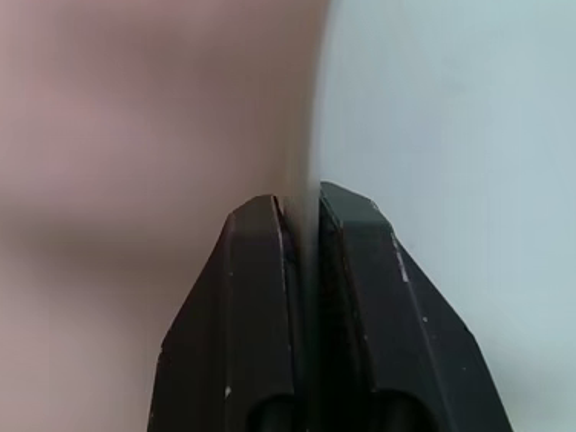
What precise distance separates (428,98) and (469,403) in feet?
0.259

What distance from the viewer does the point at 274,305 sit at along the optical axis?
0.222 ft

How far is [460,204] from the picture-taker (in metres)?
0.127

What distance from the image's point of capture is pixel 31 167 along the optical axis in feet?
0.414

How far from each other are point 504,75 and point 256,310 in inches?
4.10

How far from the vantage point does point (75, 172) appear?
0.128 m

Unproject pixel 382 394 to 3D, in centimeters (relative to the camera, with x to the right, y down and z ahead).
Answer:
(0.9, 1.8, 6.3)

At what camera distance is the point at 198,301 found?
0.069 meters

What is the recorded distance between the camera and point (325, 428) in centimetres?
7.3

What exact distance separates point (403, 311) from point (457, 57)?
8.6 centimetres

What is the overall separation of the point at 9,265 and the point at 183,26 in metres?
0.068

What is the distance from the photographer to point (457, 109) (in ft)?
0.436

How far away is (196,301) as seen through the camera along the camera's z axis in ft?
0.227

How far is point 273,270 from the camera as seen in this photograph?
0.071 meters

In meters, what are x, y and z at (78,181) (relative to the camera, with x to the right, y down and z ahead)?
(-0.045, -0.007, 0.127)

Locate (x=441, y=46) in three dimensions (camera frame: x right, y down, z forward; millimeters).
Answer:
(34, -37, 134)
